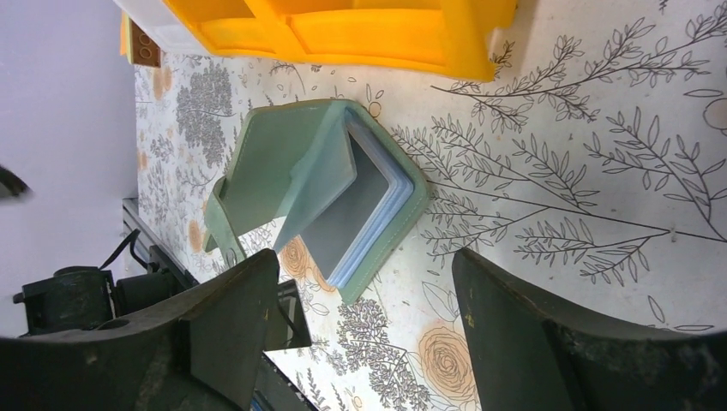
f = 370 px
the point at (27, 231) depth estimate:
0.63 m
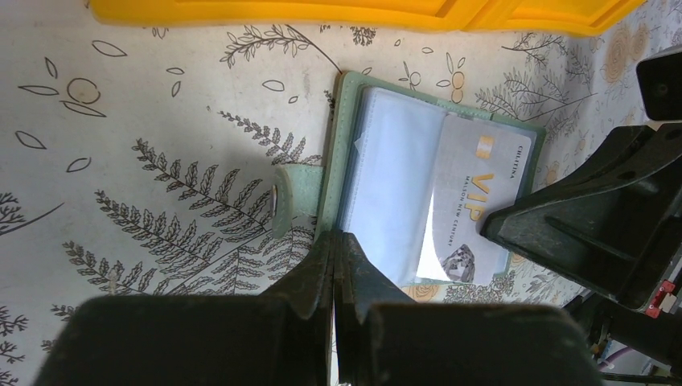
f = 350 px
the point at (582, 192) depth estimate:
0.18 m
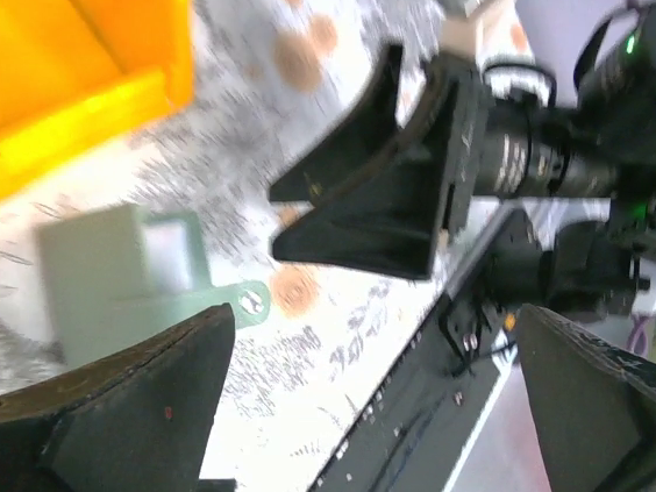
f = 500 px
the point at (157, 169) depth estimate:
0.31 m
